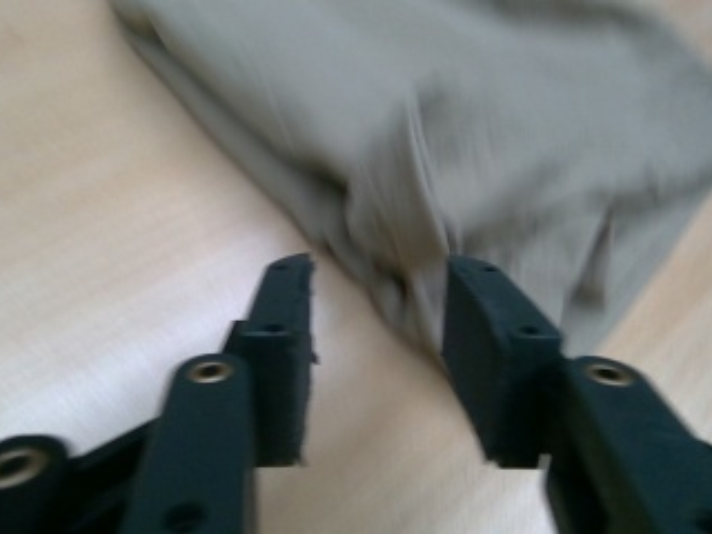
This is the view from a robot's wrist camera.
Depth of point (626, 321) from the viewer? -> 17.4cm.
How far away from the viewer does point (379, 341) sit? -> 15.1cm.
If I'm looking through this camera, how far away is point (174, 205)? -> 16.8cm.
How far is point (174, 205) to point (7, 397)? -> 7.7cm.
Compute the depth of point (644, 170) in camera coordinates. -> 21.2cm.
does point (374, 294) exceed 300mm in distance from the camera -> No.
